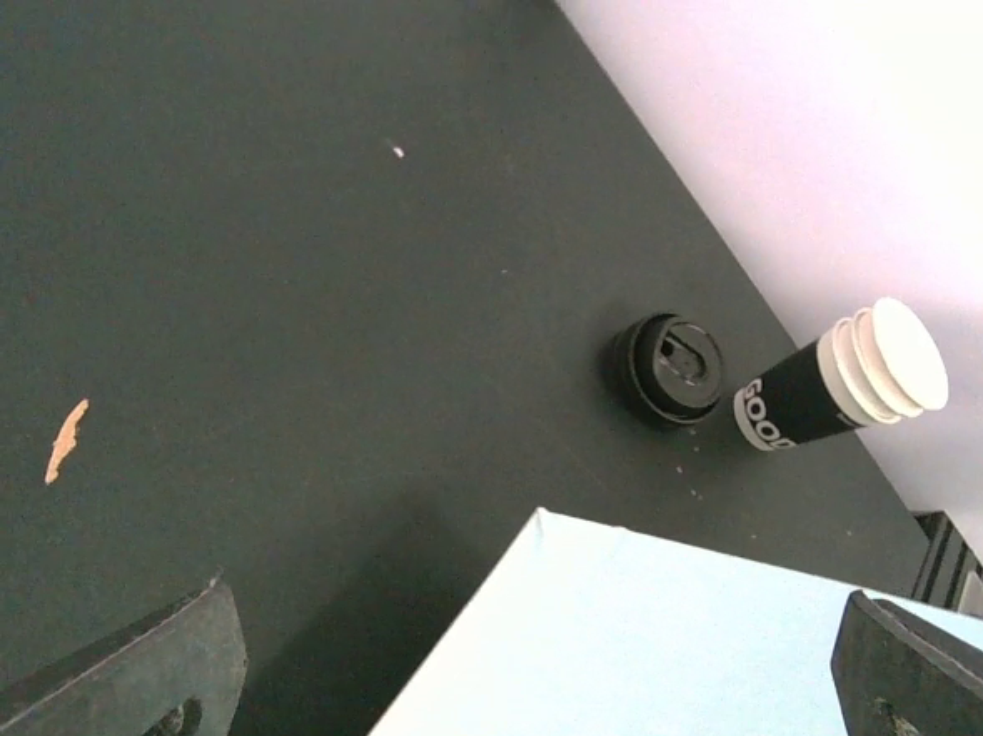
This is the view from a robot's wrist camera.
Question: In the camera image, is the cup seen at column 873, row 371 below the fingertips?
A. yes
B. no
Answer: B

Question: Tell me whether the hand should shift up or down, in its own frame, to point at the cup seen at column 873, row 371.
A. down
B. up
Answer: A

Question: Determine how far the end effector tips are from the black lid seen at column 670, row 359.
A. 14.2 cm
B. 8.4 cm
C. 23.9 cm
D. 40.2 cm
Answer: D

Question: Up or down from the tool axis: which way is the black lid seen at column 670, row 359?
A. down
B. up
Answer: A

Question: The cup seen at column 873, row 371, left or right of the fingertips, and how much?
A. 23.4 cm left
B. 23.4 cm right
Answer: B

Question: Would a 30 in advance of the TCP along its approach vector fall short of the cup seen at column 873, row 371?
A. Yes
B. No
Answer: B

